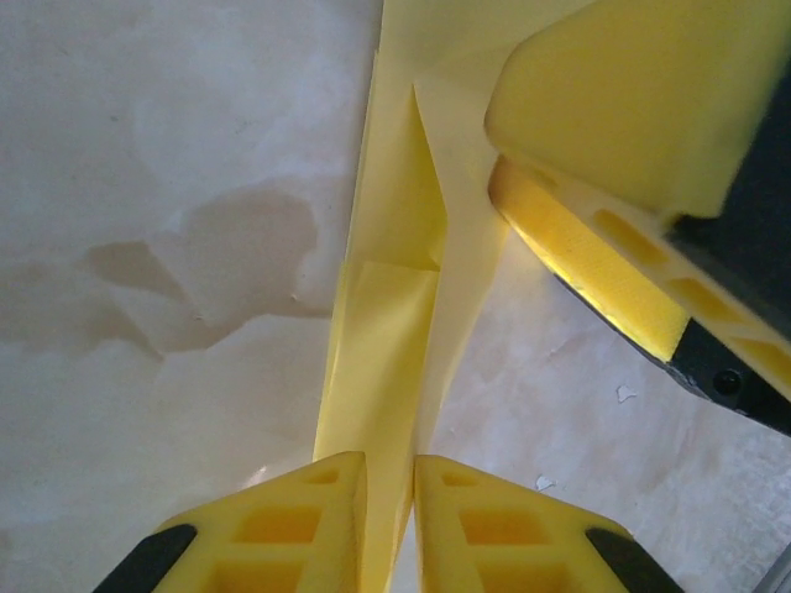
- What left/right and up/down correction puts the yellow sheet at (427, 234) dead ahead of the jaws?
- 0.8 cm right / 3.6 cm up
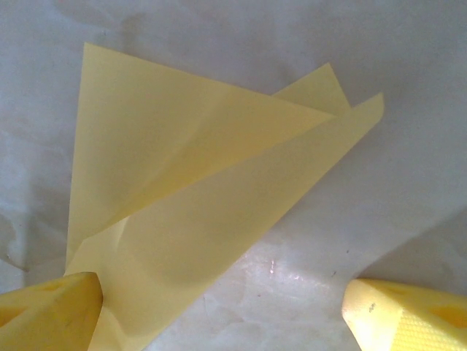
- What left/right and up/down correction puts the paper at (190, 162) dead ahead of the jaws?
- 1.3 cm left / 3.9 cm up
